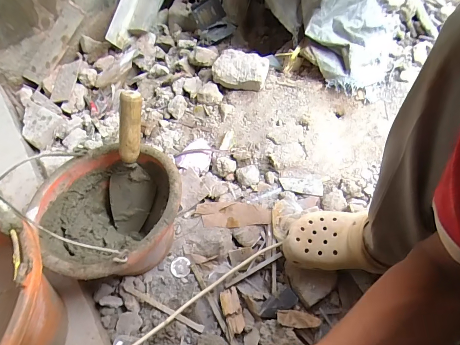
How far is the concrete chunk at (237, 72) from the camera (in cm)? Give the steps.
Edge pixels: (211, 70), (268, 70)
True size ~ 14.9 cm
Size in pixels = 268 - 211 = 57 px
Focal length ~ 310 px
Depth = focal length * true size / size in pixels = 310 * 14.9 / 57 = 81.0 cm
